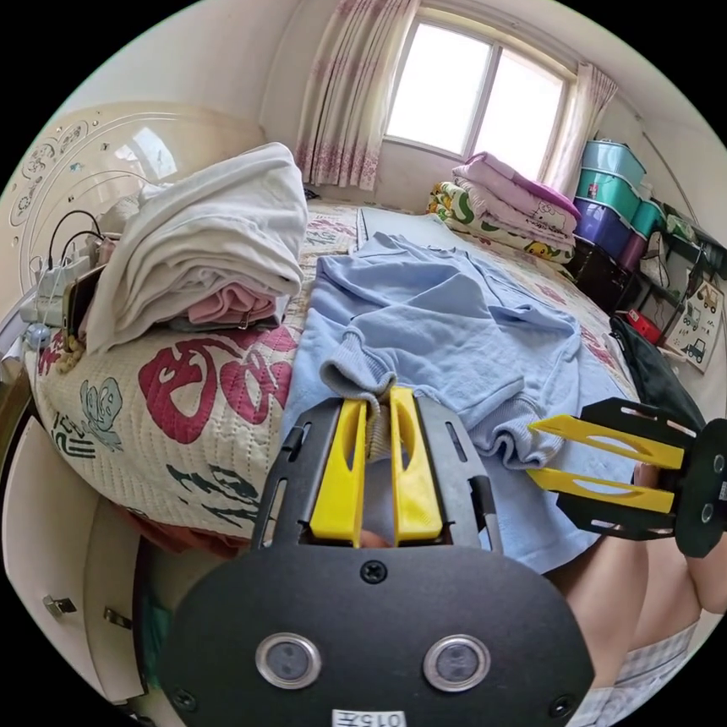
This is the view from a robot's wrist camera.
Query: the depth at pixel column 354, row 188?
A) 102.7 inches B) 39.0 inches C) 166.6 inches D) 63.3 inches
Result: D
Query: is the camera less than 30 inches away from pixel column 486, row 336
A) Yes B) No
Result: A
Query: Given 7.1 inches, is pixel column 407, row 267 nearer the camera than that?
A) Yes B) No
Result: B
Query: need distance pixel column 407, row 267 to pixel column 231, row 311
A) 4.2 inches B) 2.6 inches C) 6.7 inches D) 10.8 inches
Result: D
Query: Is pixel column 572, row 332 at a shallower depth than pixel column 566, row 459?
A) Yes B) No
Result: B
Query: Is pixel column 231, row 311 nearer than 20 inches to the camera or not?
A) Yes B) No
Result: A
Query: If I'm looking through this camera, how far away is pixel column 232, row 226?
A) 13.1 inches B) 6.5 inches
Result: B
